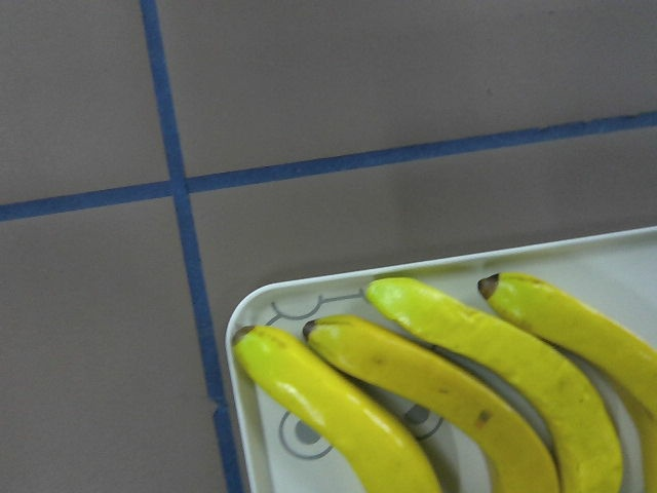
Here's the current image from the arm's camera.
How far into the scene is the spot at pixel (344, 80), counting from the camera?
Approximately 30.3 centimetres.

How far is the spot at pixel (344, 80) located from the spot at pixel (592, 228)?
Approximately 18.6 centimetres.

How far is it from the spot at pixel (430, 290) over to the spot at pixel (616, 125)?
Approximately 17.1 centimetres.

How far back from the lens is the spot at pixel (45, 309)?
Approximately 28.6 centimetres.

